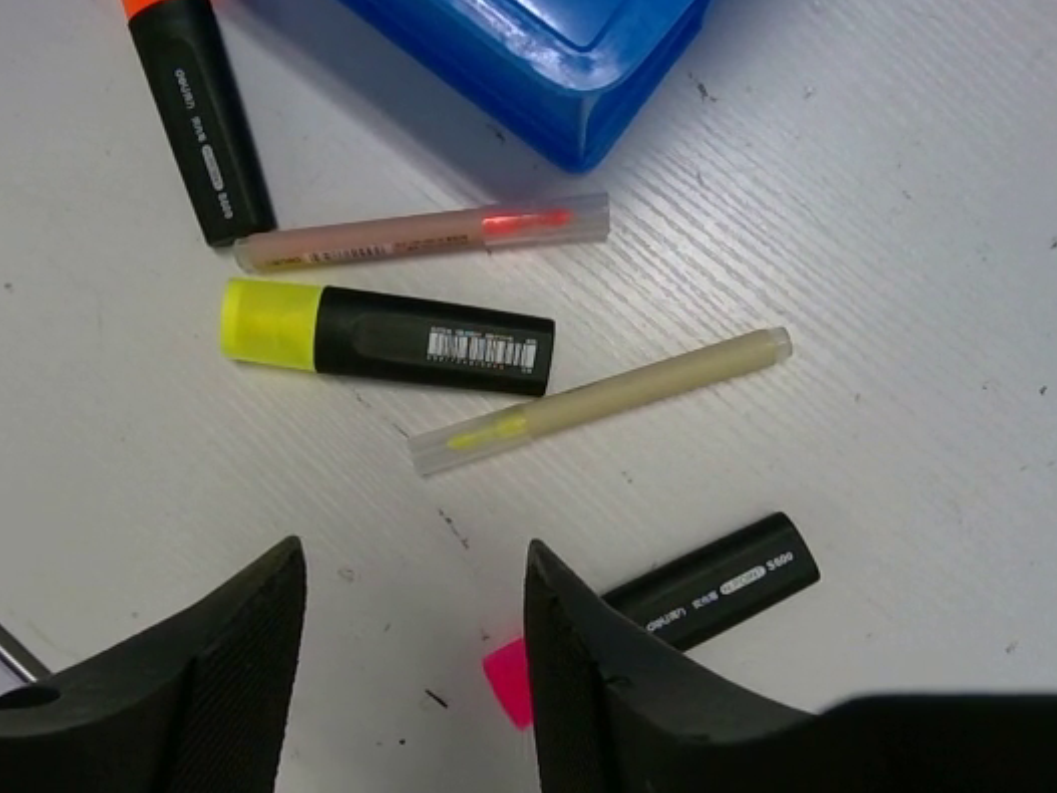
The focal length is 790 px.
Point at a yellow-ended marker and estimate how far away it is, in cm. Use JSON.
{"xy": [496, 432], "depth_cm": 25.0}
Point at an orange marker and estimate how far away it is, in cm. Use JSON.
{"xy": [167, 7], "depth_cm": 24.0}
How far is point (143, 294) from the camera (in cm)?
26.7
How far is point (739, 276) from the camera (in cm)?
23.6
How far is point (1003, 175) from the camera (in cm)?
22.2
